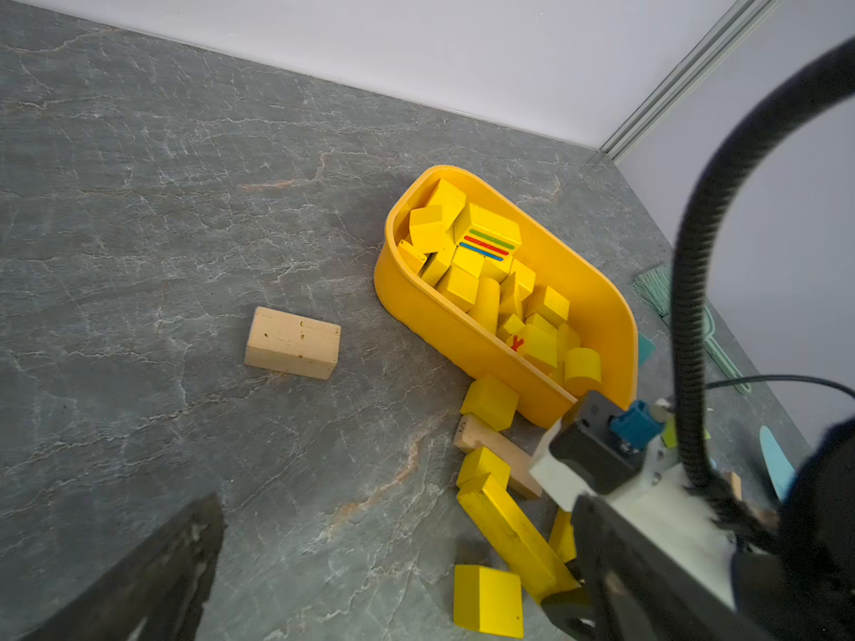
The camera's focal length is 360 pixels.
Suppose the image is cut in two down the middle and only the right piece is saved. Is the part of the yellow-orange oval plastic tub at (x=601, y=317) in the saved piece?
Yes
If the yellow-orange oval plastic tub at (x=601, y=317) were shoved to the right across the picture, would it head toward the edge or the middle?
The edge
